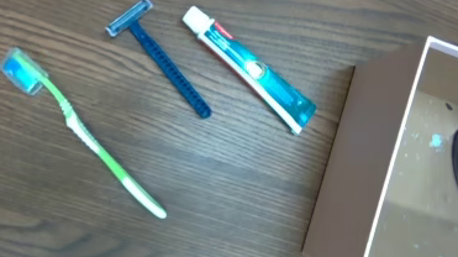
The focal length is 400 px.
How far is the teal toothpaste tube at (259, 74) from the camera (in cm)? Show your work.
Actual span ~ 14.2 cm
Edges: (190, 7), (306, 120)
Span in the image = sqrt((306 - 190)**2 + (120 - 7)**2) = 162 px
Distance = focal length * actual span / span in the image = 400 * 14.2 / 162 = 35.1 cm
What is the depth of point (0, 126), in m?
0.334
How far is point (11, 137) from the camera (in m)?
0.335
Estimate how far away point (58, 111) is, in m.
0.341
